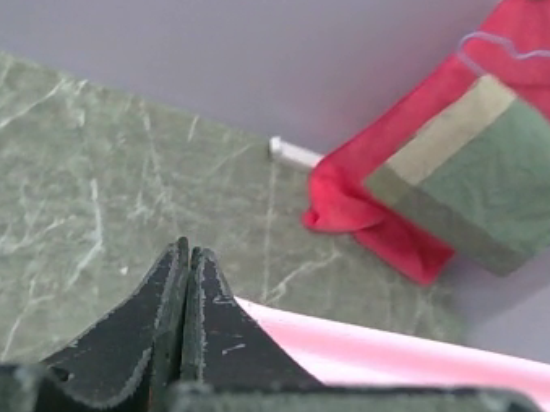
depth from camera for the point at (373, 55)
Measure in millimeters. 920 mm.
Along the viewing direction, how far away is the point at (526, 70)? Measure in millimeters. 805 mm.
dist the point at (373, 55) to the point at (305, 279)? Measure in millimeters. 334 mm.
Which sits further from the lens, the point at (513, 109) or the point at (429, 250)? The point at (429, 250).
How far is the point at (62, 13) from where the picture was taken? Measure in millimeters. 770 mm.
Need depth of the point at (305, 279) from the camera. Measure in millimeters. 906 mm.
At what distance from the camera does the point at (373, 192) appear? Measure in millimeters. 870 mm.
